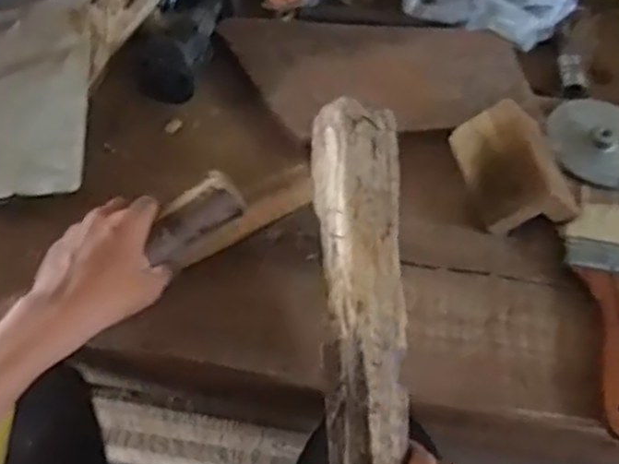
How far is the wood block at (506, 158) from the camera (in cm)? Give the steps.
Edges: (500, 101), (565, 223)
True span ≈ 11.0 cm
Apparent span = sqrt((565 - 500)^2 + (223 - 101)^2) = 138 px
Focal length ≈ 720 px
Distance = focal length * true span / apparent span = 720 * 11.0 / 138 = 57.4 cm
